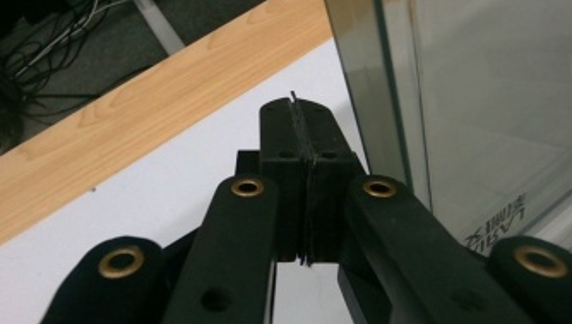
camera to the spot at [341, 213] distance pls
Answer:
Depth: 9.0 cm.
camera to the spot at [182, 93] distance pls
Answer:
Depth: 28.5 cm.
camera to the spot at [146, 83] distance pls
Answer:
Depth: 29.8 cm.
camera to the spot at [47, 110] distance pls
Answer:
Depth: 125.3 cm.
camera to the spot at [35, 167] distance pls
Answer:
Depth: 26.9 cm.
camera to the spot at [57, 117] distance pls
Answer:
Depth: 122.6 cm.
